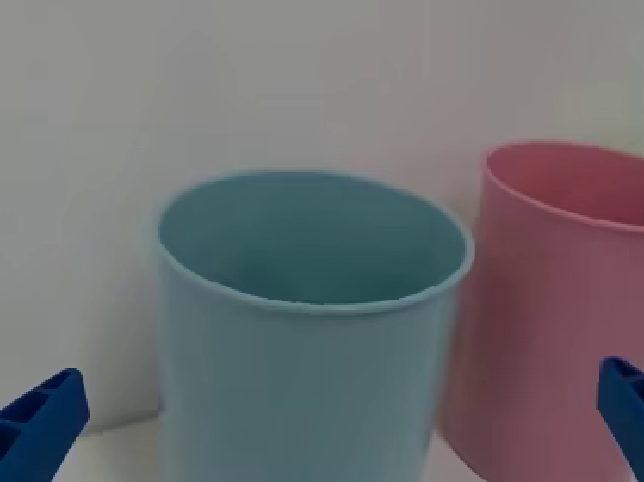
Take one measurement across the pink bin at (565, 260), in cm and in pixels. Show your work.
Real span ~ 26.4 cm
Edges: (493, 480), (621, 153)
Apparent span = sqrt((621 - 493)**2 + (480 - 153)**2) = 351 px
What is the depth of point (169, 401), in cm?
34.5
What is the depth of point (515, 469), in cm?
48.2
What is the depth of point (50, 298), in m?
0.461
